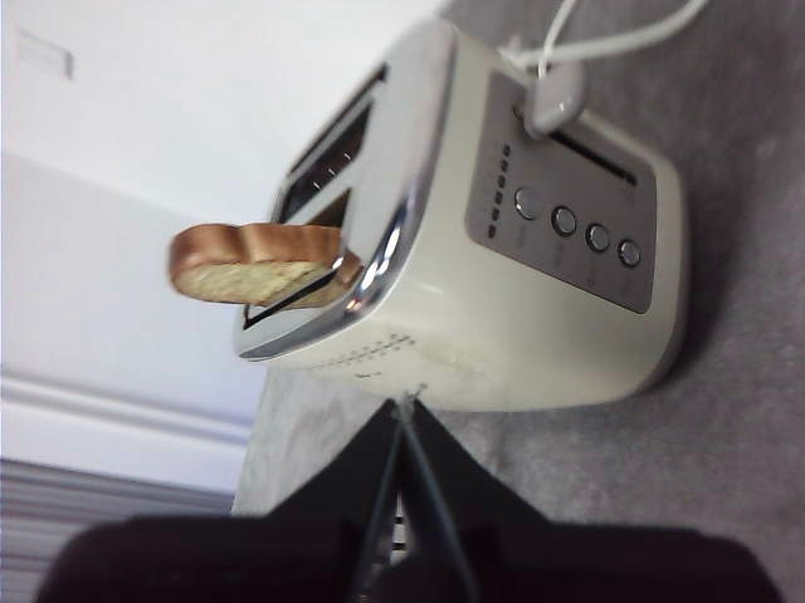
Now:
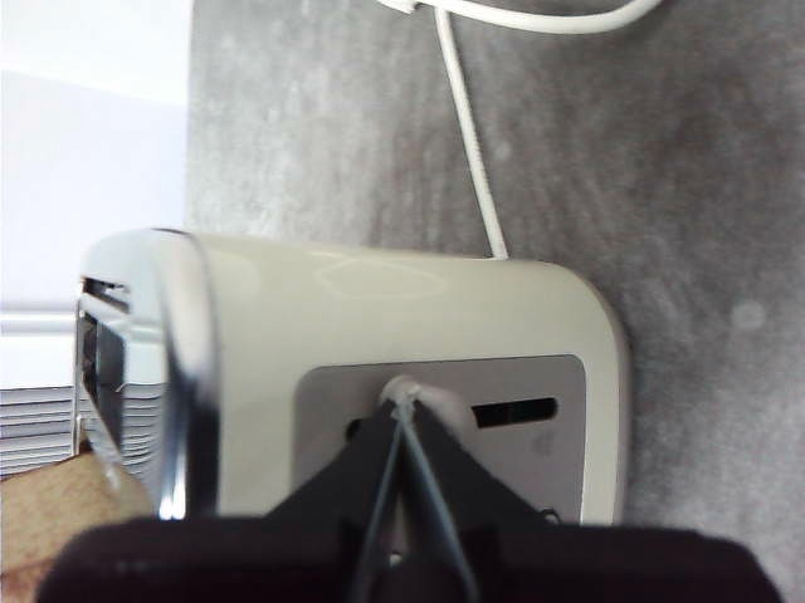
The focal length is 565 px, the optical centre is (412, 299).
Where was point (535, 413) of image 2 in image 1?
[623, 180]
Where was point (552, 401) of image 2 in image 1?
[634, 178]
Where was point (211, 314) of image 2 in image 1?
[456, 35]
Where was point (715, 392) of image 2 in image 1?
[750, 210]
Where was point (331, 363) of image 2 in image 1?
[511, 78]
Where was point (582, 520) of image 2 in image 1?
[657, 275]
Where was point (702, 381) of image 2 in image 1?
[741, 207]
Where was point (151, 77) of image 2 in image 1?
hidden
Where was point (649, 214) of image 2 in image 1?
[697, 128]
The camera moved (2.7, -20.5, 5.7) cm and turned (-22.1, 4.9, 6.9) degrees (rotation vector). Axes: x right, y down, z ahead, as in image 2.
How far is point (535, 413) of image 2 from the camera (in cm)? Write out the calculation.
Same point in image 1: (623, 180)
Lens distortion: small
Without the rotation = (623, 180) rotated by (22.1, -4.9, -6.9) degrees = (570, -101)
Disparity in y = -101 - 413 = -514 px
Pixels from centre = -101 - 299 = -400 px
Depth = (focal length × move down - pixels from centre × move ahead) / disparity = (565 × (-20.5) - (-400) × 5.7) / (-514) = (-11582.5 - (-2280)) / (-514) = -9302.5 / (-514) = 18.1 cm
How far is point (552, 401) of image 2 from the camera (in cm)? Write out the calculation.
Same point in image 1: (634, 178)
Lens distortion: small
Without the rotation = (634, 178) rotated by (22.1, -4.9, -6.9) degrees = (582, -105)
Disparity in y = -105 - 401 = -506 px
Pixels from centre = -105 - 299 = -404 px
Depth = (focal length × move down - pixels from centre × move ahead) / disparity = (565 × (-20.5) - (-404) × 5.7) / (-506) = (-11582.5 - (-2302.8)) / (-506) = -9279.7 / (-506) = 18.3 cm
